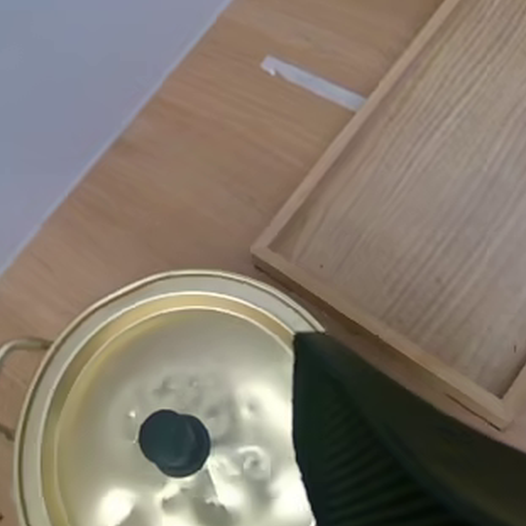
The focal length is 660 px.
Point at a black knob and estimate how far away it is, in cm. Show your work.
Location: (175, 440)
Edges: (150, 416), (200, 466)
Span in the image = √((200 − 150)² + (466 − 416)²) = 71 px
True span ≈ 3.2 cm
Depth = focal length × true span / span in the image = 660 × 3.2 / 71 = 29.7 cm
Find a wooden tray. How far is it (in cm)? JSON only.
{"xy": [469, 208], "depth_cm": 37.7}
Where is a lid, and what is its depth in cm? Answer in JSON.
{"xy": [164, 494], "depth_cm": 29.4}
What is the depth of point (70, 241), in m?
0.46
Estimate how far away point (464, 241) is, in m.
0.37
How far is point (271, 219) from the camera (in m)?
0.42
